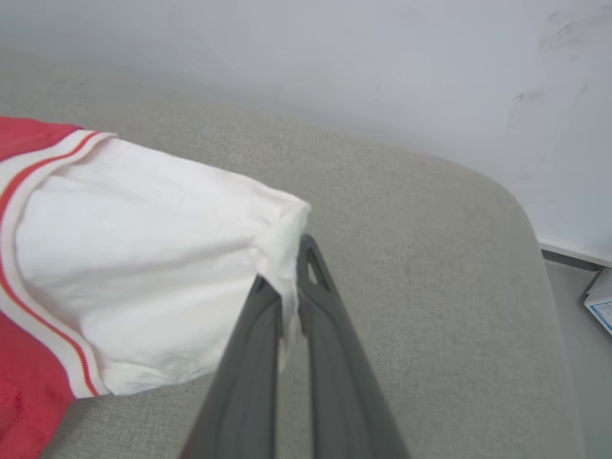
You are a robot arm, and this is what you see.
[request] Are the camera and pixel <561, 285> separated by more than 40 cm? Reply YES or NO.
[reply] YES.
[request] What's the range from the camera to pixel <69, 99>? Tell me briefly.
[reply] Depth: 27.4 cm.
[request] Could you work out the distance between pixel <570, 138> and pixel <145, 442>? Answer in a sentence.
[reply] It's about 64.9 cm.
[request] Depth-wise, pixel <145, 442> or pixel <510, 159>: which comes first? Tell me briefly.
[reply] Closer: pixel <145, 442>
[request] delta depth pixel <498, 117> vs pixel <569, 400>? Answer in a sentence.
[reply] It's 20.0 cm farther away.
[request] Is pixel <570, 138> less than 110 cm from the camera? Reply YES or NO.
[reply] YES.
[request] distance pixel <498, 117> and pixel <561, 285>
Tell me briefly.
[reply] Approximately 54.4 cm.
